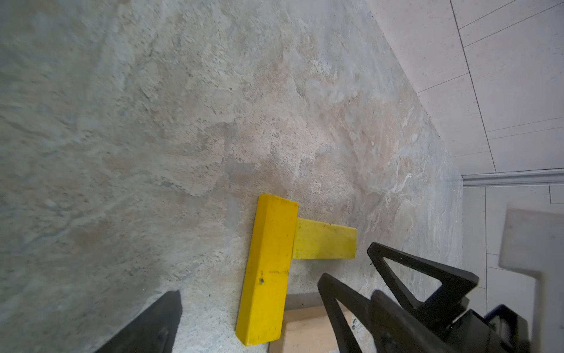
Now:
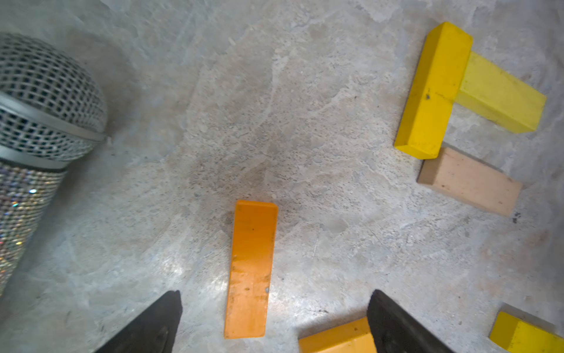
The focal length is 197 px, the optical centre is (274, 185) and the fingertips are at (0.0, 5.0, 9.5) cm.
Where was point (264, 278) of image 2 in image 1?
out of view
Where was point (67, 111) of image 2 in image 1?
out of view
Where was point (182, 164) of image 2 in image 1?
out of view
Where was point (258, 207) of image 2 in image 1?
out of view
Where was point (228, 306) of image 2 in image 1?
out of view
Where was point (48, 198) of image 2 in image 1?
out of view
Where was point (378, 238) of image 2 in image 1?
out of view
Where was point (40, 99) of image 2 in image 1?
out of view
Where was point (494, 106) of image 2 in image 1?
[323, 257]
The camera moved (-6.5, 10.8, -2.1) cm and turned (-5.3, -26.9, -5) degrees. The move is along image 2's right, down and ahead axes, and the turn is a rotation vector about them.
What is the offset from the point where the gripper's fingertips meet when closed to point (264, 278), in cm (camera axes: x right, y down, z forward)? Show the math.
In image 1: out of view, so can't triangulate
Depth by eye ≈ 13.3 cm
Right of the camera ≈ -0.6 cm
Down from the camera ≈ 5.9 cm
From the fingertips = (right, down, depth) − fingertips = (-0.6, 5.9, 13.3) − (0.0, 5.0, 9.5) = (-0.6, 0.9, 3.8) cm
Between the fingers? no
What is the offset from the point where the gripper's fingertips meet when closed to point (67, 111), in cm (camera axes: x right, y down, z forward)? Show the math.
In image 1: out of view, so can't triangulate
Depth by eye ≈ 8.6 cm
Right of the camera = (x − centre x) × depth ÷ focal length = (67 − 274) × 8.6 ÷ 197 = -9.0 cm
Down from the camera = (y − centre y) × depth ÷ focal length = (111 − 185) × 8.6 ÷ 197 = -3.2 cm
From the fingertips = (right, down, depth) − fingertips = (-9.0, -3.2, 8.6) − (0.0, 5.0, 9.5) = (-9.0, -8.2, -0.9) cm
Between the fingers? no
